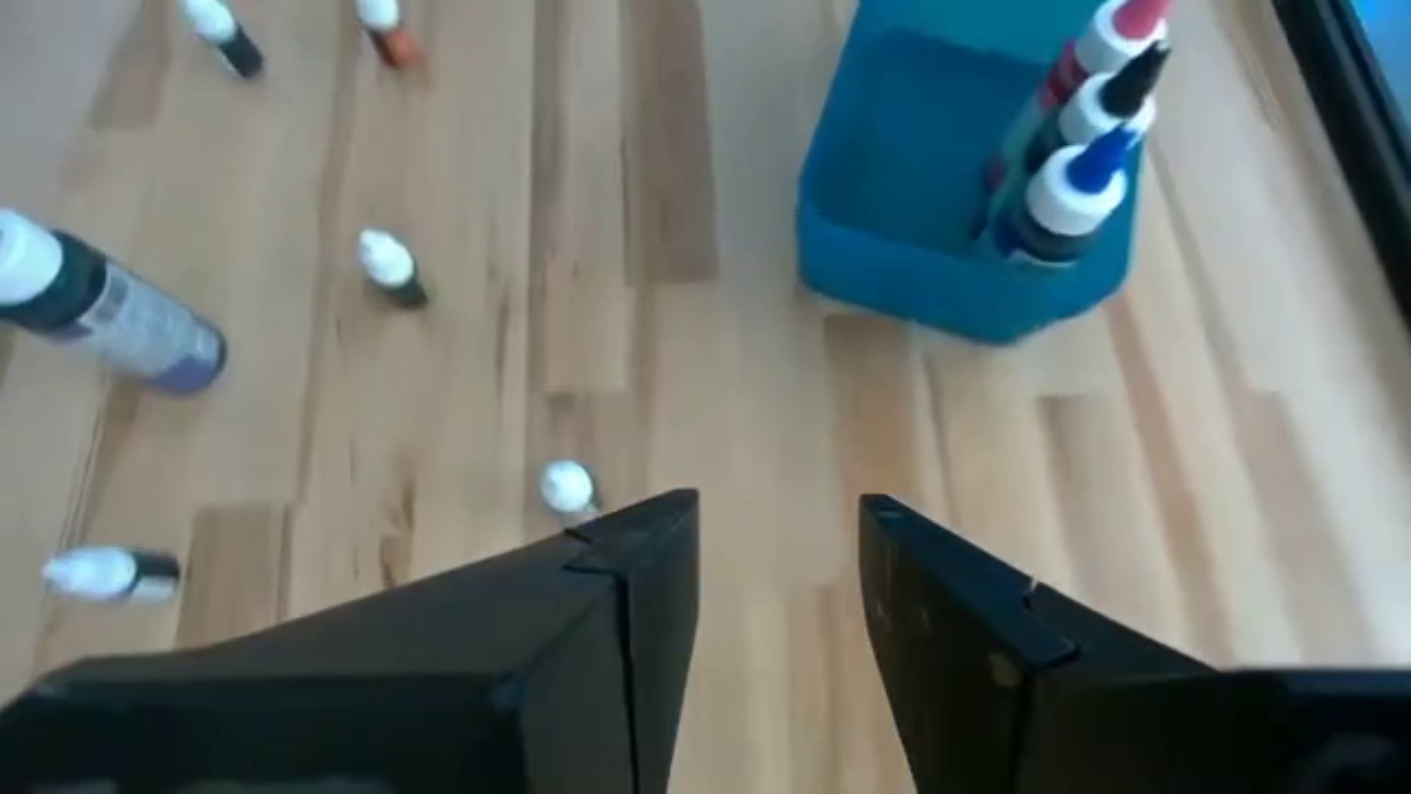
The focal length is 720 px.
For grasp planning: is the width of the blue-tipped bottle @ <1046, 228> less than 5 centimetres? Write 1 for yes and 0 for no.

1

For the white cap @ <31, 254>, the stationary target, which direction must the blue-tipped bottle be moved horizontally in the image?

left

